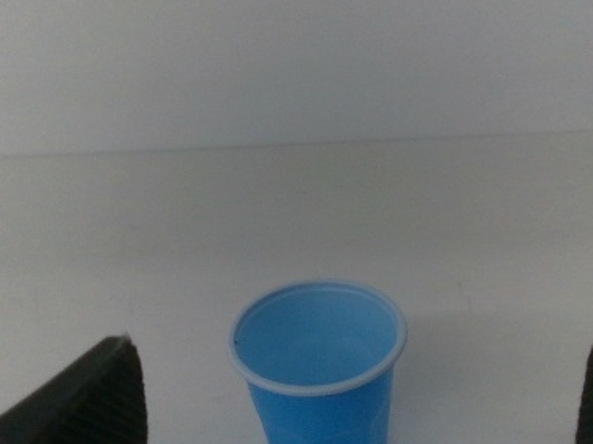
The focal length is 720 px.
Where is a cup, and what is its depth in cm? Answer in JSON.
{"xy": [318, 334], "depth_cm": 32.2}
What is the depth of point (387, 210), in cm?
53.9
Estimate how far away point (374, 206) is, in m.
0.546
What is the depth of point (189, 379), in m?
0.381
